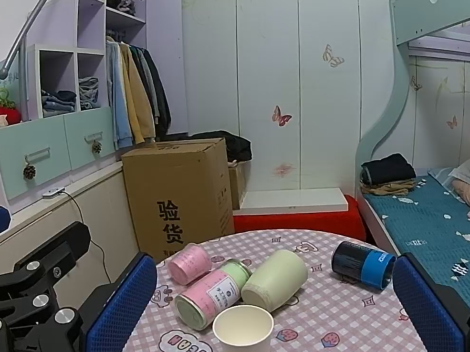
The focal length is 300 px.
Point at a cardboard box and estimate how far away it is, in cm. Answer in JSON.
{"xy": [240, 169], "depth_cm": 183.2}
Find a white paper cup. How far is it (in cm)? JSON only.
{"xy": [243, 330], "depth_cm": 34.8}
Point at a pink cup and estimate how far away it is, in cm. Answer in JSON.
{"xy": [192, 261], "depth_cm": 54.6}
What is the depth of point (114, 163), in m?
1.350
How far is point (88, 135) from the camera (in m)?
1.164
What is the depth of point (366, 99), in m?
1.847
